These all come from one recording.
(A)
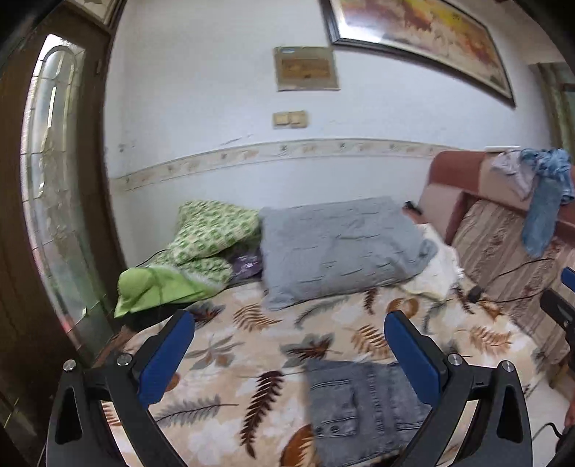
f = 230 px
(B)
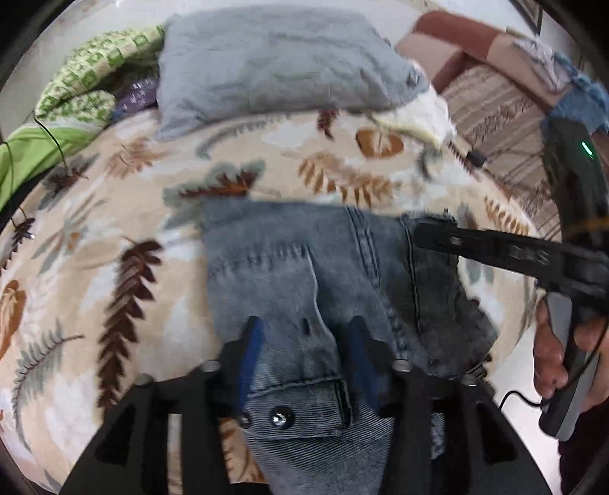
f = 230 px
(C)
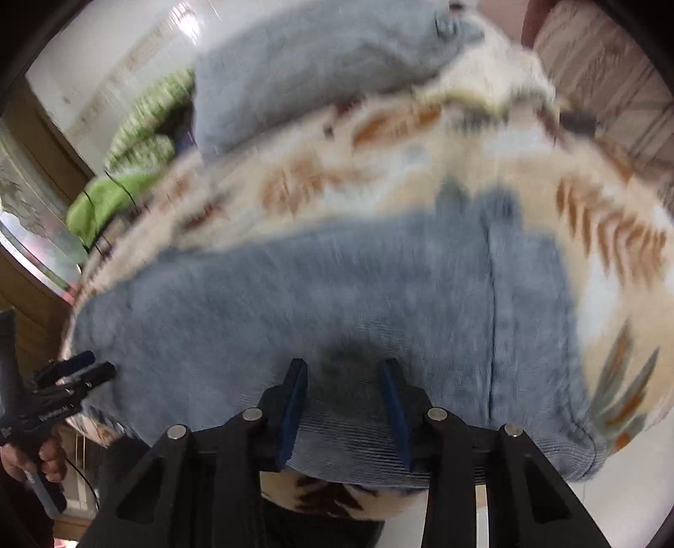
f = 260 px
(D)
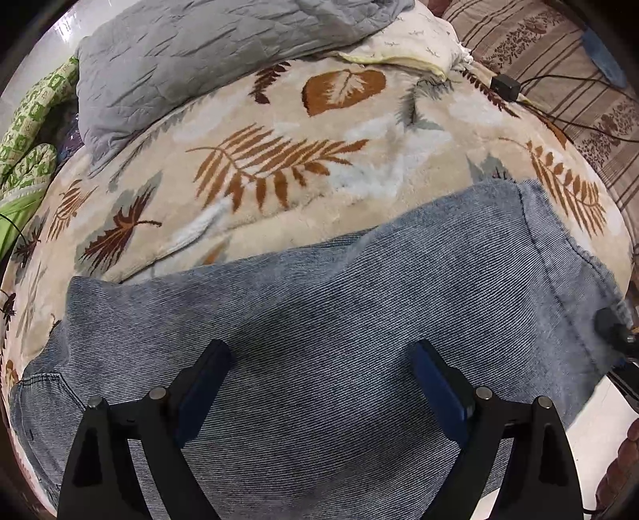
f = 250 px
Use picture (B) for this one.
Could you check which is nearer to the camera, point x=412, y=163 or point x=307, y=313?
point x=307, y=313

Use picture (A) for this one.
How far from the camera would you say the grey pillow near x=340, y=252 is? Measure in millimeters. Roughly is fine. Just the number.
756

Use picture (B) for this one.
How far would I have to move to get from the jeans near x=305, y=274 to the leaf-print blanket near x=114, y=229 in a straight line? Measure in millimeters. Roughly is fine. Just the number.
252

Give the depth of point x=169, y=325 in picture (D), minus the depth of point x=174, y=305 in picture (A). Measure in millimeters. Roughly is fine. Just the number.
-521

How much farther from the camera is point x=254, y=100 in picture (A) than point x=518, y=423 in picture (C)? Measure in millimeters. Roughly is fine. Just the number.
897

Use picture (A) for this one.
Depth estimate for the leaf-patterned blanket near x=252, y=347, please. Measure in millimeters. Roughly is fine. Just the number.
534

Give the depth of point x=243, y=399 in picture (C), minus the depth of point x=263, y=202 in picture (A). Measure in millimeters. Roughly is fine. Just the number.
-974

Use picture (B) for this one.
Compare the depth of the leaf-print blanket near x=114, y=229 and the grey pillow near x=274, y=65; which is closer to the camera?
leaf-print blanket

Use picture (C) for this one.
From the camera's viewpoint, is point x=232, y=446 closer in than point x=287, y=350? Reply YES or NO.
YES

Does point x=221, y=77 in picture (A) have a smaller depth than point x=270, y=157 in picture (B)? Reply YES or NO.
NO

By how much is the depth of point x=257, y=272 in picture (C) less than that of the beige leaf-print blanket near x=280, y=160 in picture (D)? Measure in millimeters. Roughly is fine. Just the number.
27

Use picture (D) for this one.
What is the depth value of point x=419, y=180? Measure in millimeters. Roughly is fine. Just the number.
155

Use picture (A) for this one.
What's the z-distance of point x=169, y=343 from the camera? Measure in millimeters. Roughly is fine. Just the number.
83

